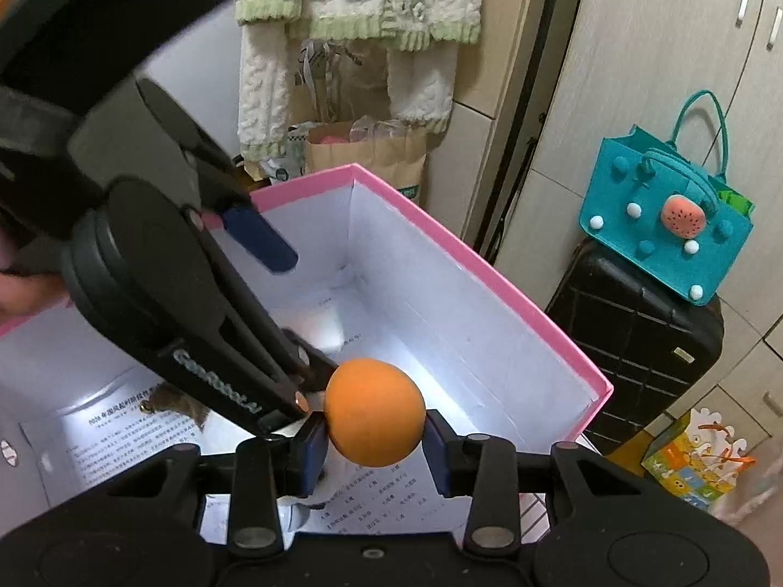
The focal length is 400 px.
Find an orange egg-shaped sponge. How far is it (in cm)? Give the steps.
Position in the image: (373, 405)
Opposite edges: (367, 466), (381, 361)
Apparent size = √((381 − 367)² + (466 − 361)²) = 106 px
Actual size ≈ 3.8 cm
Distance = focal length × actual size ÷ apparent size = 400 × 3.8 ÷ 106 = 14.3 cm
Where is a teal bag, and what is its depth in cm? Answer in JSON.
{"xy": [674, 217], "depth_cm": 47.7}
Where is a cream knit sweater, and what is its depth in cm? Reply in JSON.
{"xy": [416, 2], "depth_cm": 65.9}
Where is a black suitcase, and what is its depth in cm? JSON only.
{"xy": [653, 342], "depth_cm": 61.2}
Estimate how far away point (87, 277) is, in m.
0.070
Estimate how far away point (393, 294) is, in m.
0.274
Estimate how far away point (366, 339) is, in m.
0.291
